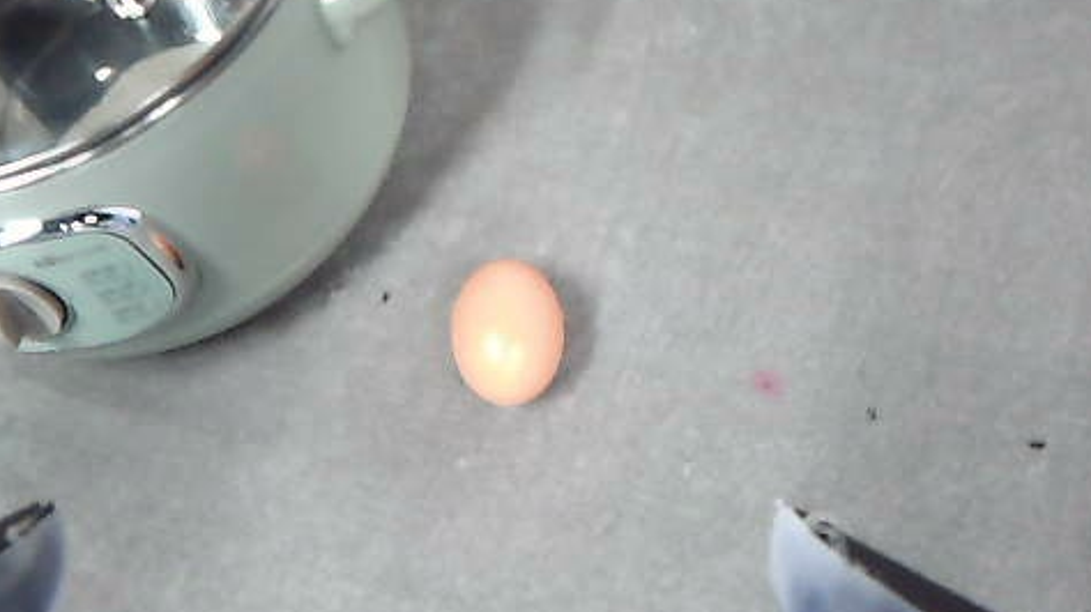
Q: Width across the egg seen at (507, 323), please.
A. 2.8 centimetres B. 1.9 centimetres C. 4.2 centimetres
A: C
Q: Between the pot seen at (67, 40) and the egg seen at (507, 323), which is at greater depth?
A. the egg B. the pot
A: B
